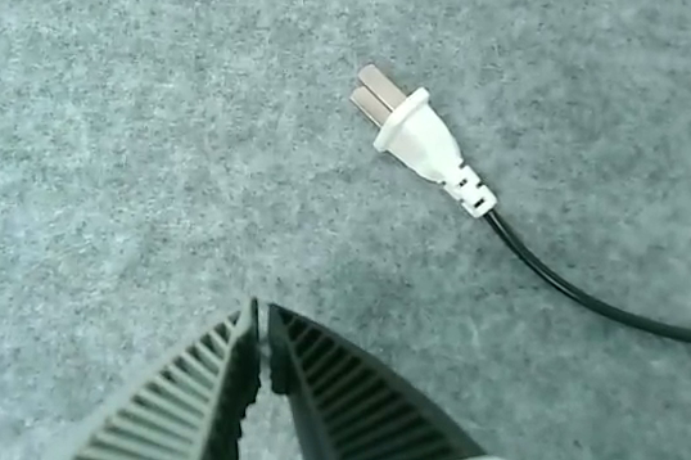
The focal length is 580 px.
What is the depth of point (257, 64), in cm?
17.6
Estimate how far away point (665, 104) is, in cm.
16.5
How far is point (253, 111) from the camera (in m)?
0.172
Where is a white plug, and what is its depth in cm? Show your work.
Position in the image: (414, 135)
Edge pixels: (367, 67), (450, 194)
Apparent span = √((450 − 367)² + (194 − 67)²) = 152 px
Physical span ≈ 4.0 cm
Distance = focal length × physical span ÷ apparent span = 580 × 4.0 ÷ 152 = 15.3 cm
